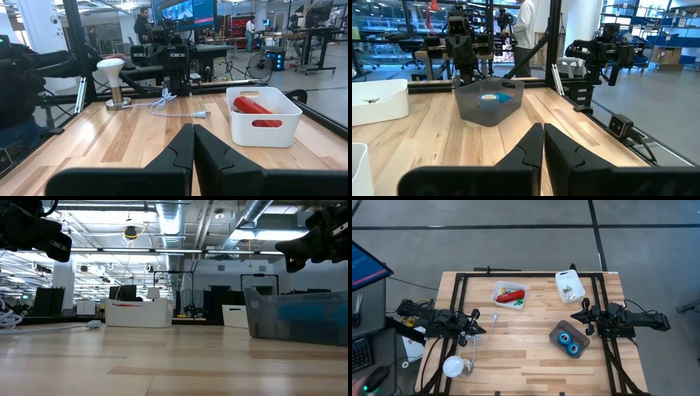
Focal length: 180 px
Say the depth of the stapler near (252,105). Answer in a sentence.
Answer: The depth is 46.4 cm.
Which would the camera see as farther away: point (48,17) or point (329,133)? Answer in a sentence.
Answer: Point (48,17) is further away.
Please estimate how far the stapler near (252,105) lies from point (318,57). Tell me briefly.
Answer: Around 551.0 cm, point to point.
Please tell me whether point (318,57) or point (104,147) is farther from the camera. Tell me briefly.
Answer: Point (318,57), I'd say.
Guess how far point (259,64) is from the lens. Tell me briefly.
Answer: 424.1 cm from the camera.
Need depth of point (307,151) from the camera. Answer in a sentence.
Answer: I'd say 36.9 cm.
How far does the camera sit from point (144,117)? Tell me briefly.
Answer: Depth: 59.4 cm.
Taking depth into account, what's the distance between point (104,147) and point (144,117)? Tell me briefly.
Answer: approx 18.0 cm
